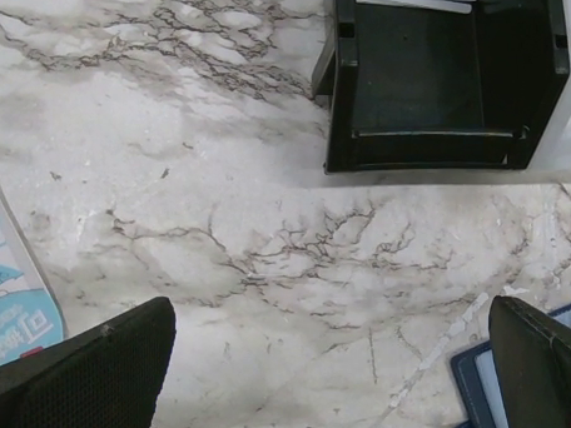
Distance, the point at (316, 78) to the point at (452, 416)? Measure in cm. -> approx. 21.4cm
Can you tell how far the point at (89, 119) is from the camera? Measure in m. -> approx. 0.312m
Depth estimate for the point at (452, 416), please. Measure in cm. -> approx. 31.0cm
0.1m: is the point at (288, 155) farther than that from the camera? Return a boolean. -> true
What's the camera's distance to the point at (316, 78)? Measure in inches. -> approx. 12.2in
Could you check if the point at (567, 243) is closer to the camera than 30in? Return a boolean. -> true
